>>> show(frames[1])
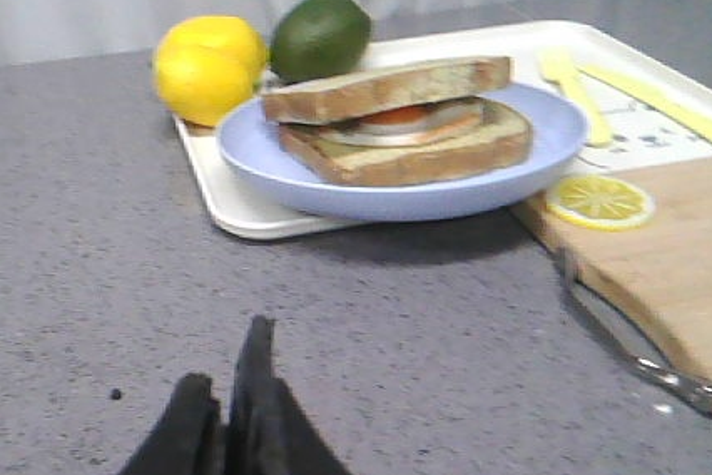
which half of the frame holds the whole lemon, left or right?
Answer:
left
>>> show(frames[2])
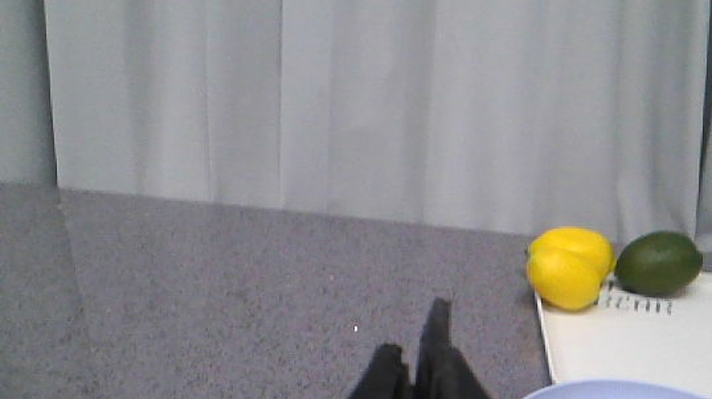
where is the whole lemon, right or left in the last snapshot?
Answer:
right
